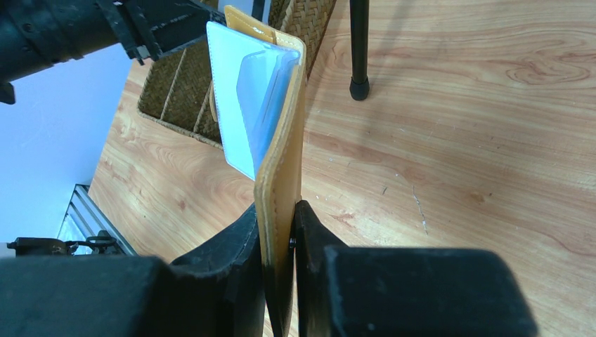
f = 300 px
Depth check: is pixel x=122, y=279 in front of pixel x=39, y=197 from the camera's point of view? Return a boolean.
true
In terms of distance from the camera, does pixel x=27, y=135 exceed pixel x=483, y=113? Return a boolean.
true
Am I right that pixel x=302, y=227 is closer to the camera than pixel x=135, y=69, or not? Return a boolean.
true
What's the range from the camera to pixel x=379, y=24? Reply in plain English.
The depth is 30.1cm.
